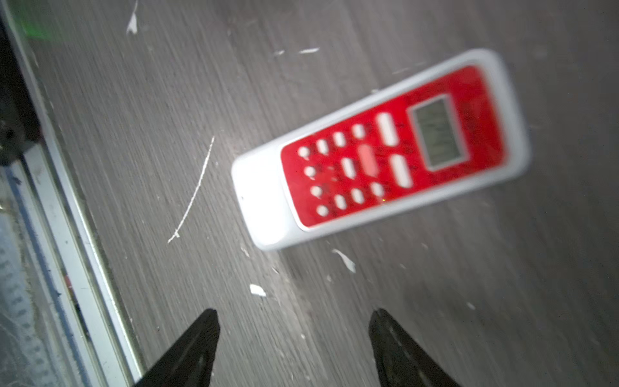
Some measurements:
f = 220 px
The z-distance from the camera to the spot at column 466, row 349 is 11.3 cm.
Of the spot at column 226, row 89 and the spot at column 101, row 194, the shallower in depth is the spot at column 226, row 89.
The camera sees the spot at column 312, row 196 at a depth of 10.9 cm.
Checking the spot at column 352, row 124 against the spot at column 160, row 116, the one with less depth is the spot at column 352, row 124.
